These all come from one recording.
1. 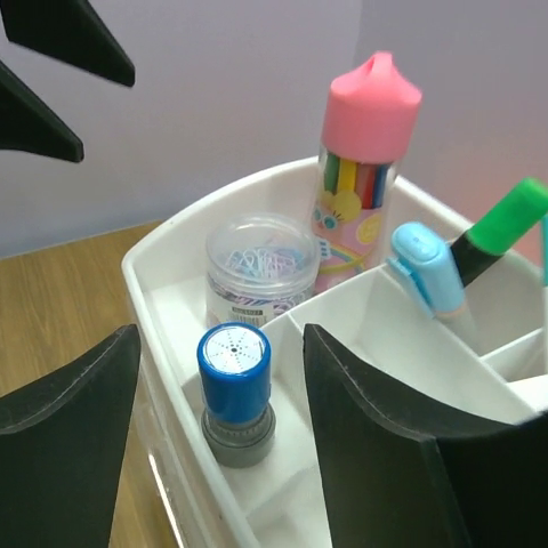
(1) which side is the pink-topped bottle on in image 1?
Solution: right
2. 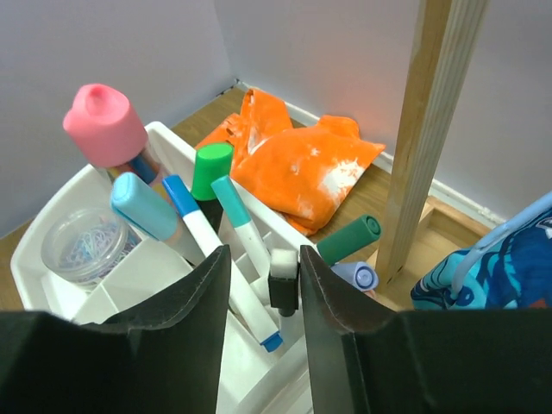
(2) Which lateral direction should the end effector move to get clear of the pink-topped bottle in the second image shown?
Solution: right
